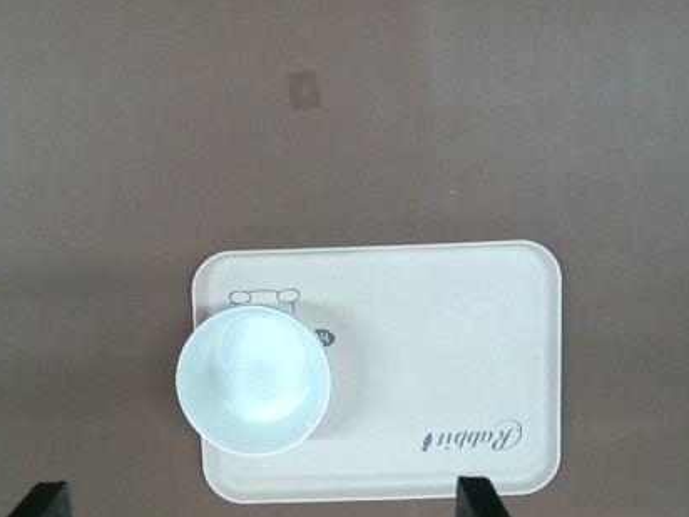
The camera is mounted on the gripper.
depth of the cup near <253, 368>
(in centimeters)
Approximately 53.9 cm.

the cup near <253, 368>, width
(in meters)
0.119 m

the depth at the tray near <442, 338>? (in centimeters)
It's roughly 54.8 cm from the lens.

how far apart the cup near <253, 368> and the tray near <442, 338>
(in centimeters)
Best guess: 16.1 cm.

